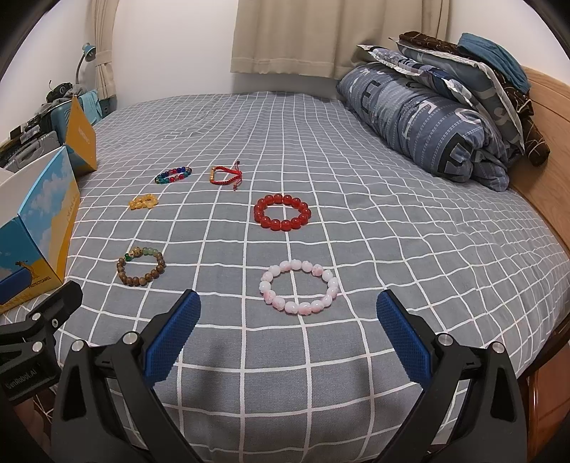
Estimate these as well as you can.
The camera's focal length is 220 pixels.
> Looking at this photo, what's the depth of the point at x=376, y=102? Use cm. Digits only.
67.8
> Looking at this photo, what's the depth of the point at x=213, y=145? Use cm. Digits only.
52.5
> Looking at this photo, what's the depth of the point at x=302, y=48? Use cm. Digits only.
80.5
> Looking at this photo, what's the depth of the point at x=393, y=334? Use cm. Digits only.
8.9
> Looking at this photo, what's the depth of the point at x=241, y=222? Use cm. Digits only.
27.7
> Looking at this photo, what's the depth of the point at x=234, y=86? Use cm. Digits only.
101.6
